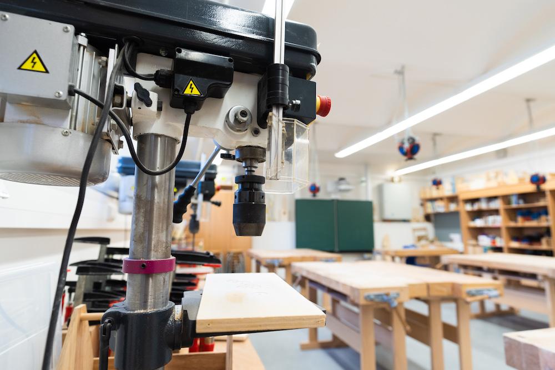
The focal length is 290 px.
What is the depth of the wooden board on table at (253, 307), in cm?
49.5
